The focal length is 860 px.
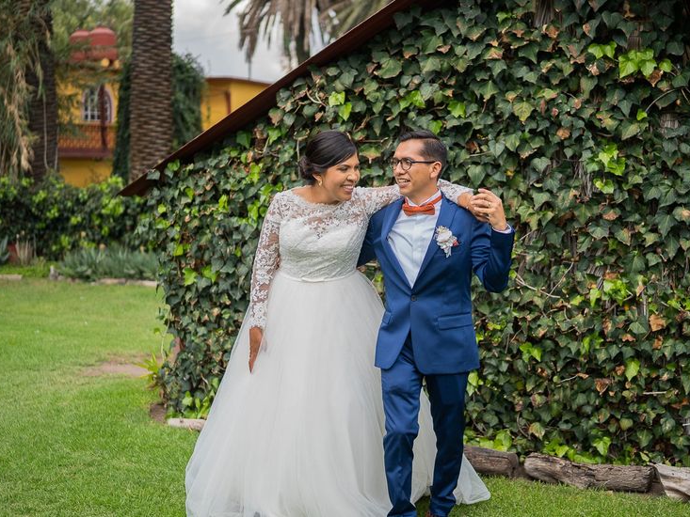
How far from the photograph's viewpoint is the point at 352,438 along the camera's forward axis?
14.3ft

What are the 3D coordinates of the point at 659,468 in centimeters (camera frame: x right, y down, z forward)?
(181, 121, 491)

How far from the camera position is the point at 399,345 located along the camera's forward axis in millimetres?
4134

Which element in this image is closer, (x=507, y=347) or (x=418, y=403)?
(x=418, y=403)

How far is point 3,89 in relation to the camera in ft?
55.5

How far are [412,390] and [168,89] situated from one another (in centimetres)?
1164

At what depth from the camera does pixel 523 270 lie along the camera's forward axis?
5.40 meters

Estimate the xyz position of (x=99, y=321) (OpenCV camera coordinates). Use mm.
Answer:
(-3106, 804, 11001)

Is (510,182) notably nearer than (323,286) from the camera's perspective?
No

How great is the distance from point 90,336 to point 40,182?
8.38 m

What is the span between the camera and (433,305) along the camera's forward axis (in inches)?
163

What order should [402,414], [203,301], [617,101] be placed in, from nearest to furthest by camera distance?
[402,414] < [617,101] < [203,301]

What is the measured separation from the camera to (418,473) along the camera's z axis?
15.3ft

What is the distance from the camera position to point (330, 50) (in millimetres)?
5619

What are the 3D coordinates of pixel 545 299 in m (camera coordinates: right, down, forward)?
(1.25, 0.25, 5.33)

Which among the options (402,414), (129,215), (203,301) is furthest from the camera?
(129,215)

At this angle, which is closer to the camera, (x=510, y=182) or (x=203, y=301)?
(x=510, y=182)

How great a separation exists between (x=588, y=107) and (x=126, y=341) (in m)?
6.43

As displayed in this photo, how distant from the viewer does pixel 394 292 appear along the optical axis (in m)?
4.24

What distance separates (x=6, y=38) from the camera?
16.7m

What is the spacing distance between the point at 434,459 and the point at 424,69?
7.90 feet

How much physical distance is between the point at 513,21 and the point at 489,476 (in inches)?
110

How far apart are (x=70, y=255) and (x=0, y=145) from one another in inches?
135
